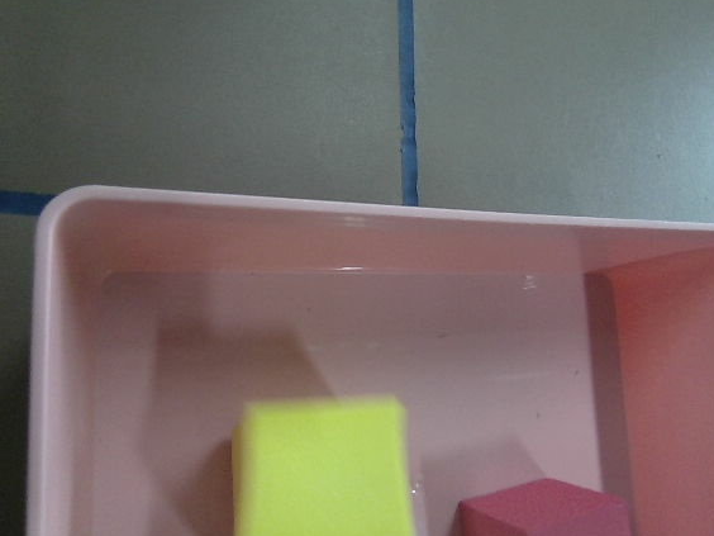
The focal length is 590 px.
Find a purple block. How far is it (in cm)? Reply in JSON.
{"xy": [541, 526], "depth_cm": 27.1}
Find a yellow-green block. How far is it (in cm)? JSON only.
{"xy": [322, 492], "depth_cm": 23.5}
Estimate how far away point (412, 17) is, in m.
0.356
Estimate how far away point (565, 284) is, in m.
0.372
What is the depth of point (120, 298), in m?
0.263
